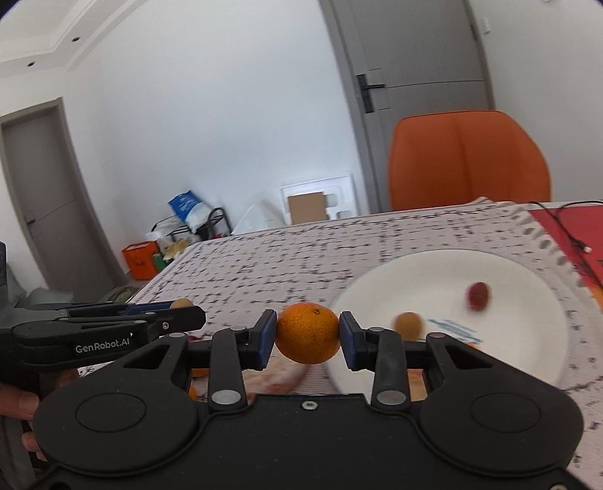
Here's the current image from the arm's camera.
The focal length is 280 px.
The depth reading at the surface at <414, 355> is 8.5 centimeters.
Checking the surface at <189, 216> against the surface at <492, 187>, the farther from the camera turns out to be the surface at <189, 216>.
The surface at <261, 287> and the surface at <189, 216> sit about 166.6 centimeters from each other.
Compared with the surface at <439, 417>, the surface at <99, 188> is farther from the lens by 207.8 centimeters.
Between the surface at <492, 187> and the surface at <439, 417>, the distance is 78.0 centimeters.
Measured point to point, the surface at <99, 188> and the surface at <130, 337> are 285.4 centimeters apart.
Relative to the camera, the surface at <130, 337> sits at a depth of 12.8 centimeters.
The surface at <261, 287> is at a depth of 36.9 centimeters.
